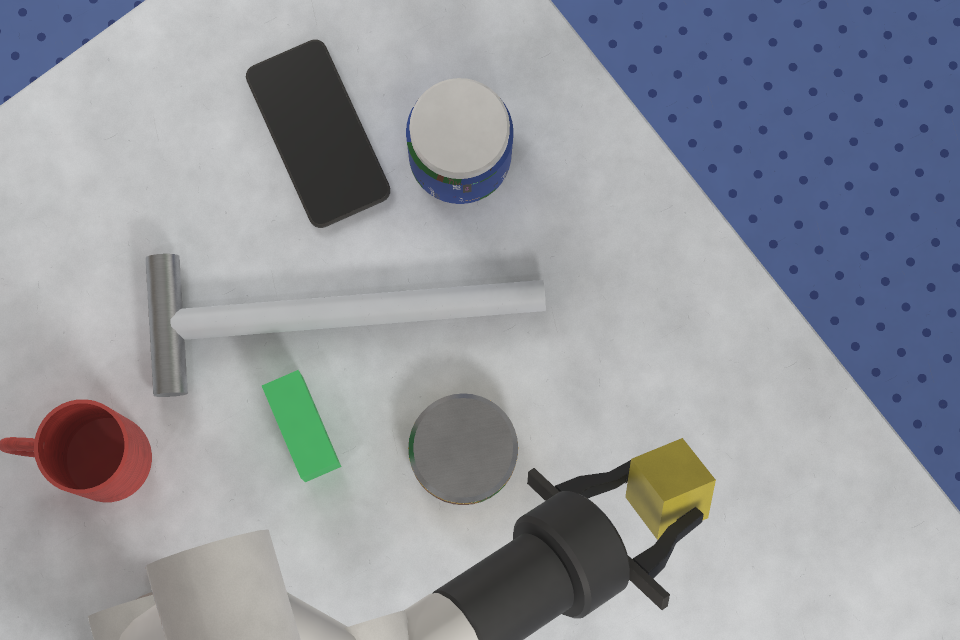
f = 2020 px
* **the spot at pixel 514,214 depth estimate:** 5.3 ft
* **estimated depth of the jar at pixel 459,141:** 5.0 ft
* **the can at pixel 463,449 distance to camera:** 5.1 ft
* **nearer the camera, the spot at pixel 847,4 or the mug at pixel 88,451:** The mug at pixel 88,451
